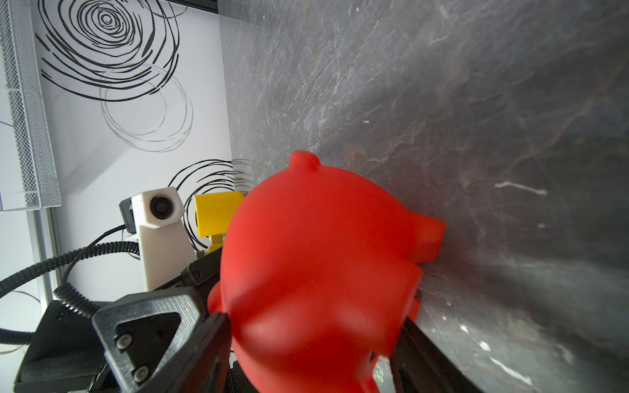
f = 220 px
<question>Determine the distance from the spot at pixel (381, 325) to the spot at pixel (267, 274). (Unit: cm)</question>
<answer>4.1 centimeters</answer>
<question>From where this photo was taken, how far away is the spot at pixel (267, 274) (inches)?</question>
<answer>3.1 inches</answer>
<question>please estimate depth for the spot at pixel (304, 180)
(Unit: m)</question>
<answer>0.095 meters</answer>
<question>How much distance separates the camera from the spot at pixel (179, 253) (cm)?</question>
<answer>19.2 centimeters</answer>
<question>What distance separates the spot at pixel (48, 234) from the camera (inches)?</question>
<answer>17.8 inches</answer>
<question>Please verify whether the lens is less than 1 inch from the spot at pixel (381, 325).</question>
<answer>No</answer>
